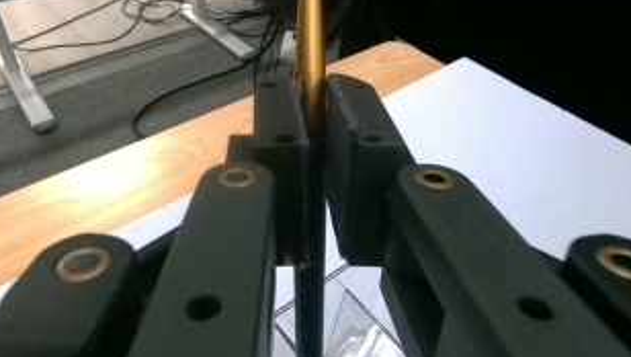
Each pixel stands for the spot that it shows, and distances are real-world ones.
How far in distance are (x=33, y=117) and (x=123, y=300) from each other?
1.470 m

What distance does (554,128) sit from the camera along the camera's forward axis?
1.471ft

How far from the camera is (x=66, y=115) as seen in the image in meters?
1.341

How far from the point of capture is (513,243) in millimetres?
68

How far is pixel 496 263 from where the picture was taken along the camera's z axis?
64mm

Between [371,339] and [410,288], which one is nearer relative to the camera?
[410,288]

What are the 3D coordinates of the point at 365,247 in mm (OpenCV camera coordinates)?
(10, 14, 95)

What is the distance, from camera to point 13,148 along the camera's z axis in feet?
3.997

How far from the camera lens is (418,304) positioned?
0.265 ft

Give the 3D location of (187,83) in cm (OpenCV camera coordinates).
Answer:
(-45.6, -33.9, 153.9)

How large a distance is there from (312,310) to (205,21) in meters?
1.835

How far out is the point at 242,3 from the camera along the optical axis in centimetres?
197.7

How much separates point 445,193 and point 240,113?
38.9cm

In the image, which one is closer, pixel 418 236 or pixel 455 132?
pixel 418 236

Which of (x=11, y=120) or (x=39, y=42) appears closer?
(x=11, y=120)

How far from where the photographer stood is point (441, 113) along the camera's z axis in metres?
0.446

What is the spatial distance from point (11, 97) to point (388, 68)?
1.372m

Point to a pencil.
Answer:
(308, 21)
